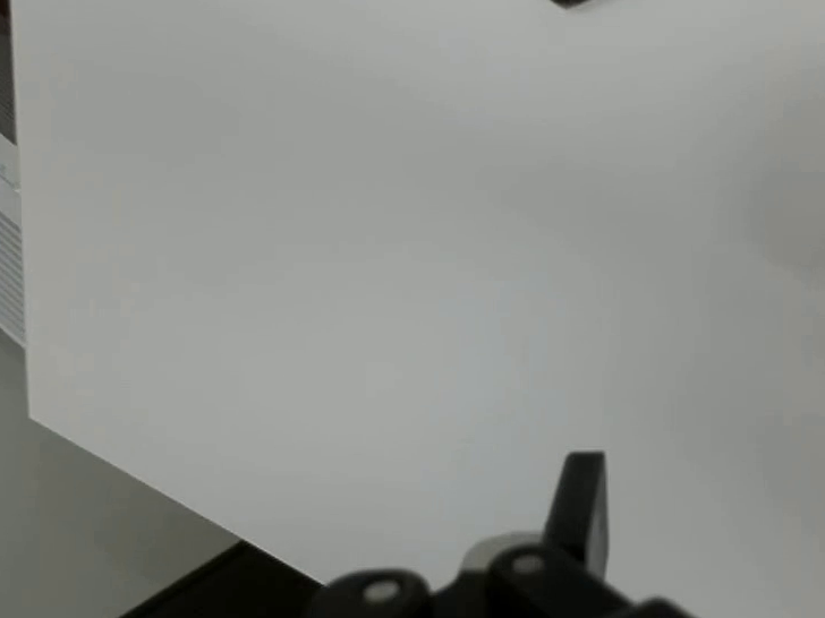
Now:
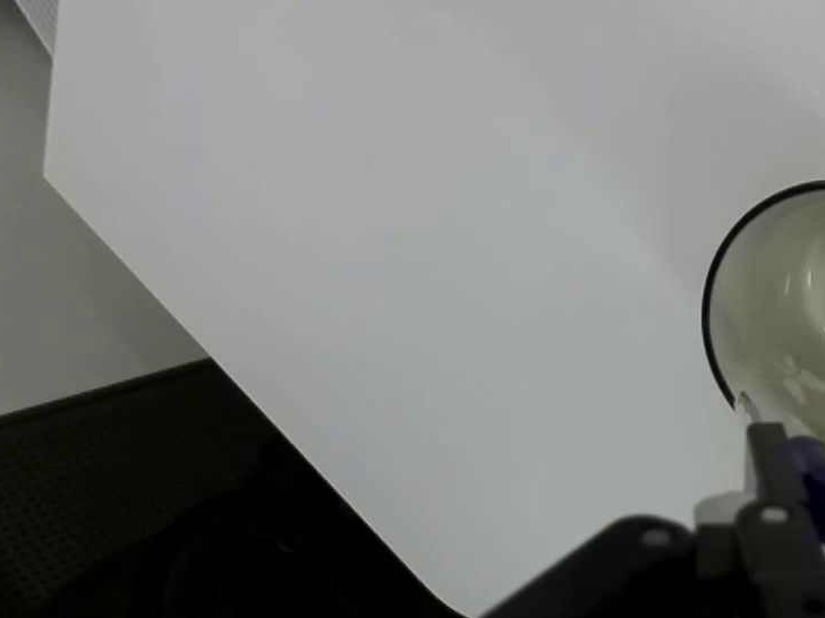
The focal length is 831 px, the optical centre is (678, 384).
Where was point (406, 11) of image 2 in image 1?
[417, 157]
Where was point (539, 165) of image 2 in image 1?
[588, 264]
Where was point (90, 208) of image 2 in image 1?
[94, 437]
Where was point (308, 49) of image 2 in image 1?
[318, 217]
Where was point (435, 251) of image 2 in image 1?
[494, 375]
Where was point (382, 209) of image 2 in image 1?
[428, 350]
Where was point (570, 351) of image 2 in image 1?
[658, 432]
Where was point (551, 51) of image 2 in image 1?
[578, 156]
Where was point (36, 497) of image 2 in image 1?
out of view
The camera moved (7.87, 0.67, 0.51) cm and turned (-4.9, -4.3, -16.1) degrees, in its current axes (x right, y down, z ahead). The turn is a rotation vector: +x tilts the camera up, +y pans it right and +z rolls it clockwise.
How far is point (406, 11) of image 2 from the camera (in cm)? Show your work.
Match in image 1: (417, 157)
Lens distortion: small
With the camera's turn undone = (417, 157) rotated by (4.9, 4.3, 16.1) degrees = (560, 28)
Parallax in x = 560 − 406 = 154 px
Pixels from centre = 560 − 678 = -118 px
Depth = (focal length × move right − pixels from centre × move ahead) / parallax = (831 × 7.87 − (-118) × 0.51) / 154 = (6539.97 − (-60.18)) / 154 = 6600.15 / 154 = 42.9 cm
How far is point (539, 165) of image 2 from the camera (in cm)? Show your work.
Match in image 1: (588, 264)
Lens distortion: small
With the camera's turn undone = (588, 264) rotated by (4.9, 4.3, 16.1) degrees = (696, 180)
Parallax in x = 696 − 539 = 157 px
Pixels from centre = 696 − 678 = 18 px
Depth = (focal length × move right − pixels from centre × move ahead) / parallax = (831 × 7.87 − 18 × 0.51) / 157 = (6539.97 − 9.18) / 157 = 6530.79 / 157 = 41.6 cm
